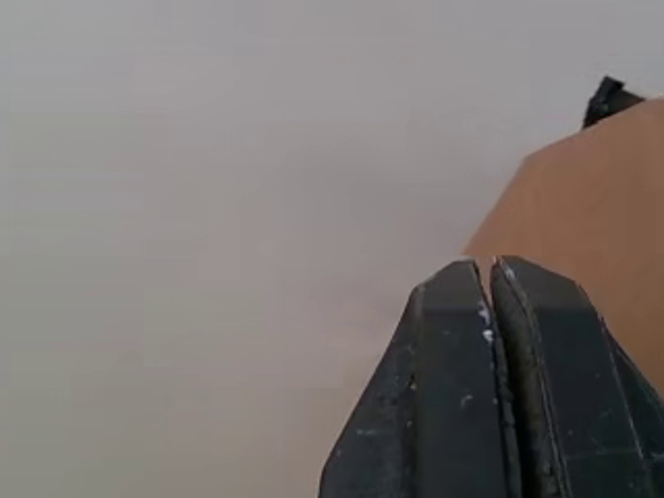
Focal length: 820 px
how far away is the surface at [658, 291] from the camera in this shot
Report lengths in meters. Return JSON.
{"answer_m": 0.110}
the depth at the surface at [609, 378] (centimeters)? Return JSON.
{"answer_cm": 6.7}
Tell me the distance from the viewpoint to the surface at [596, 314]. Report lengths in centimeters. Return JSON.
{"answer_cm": 7.5}
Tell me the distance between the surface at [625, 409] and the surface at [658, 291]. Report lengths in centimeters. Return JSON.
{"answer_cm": 5.1}
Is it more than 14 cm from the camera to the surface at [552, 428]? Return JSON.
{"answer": false}
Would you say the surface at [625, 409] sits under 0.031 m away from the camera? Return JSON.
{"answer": false}
